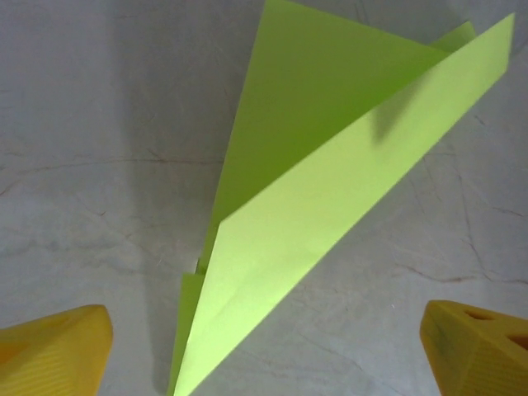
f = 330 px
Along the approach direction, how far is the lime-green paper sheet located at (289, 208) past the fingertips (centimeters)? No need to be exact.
2 cm
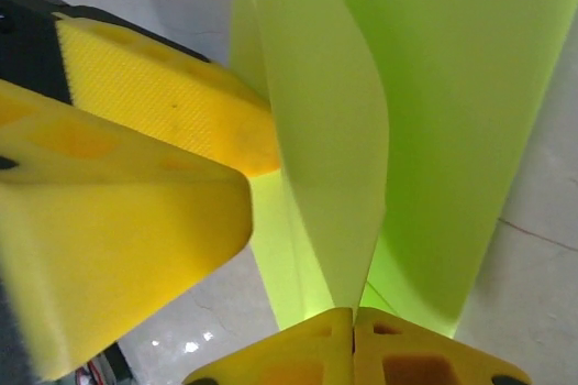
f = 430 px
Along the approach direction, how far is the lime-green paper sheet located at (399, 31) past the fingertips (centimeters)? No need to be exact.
2 cm
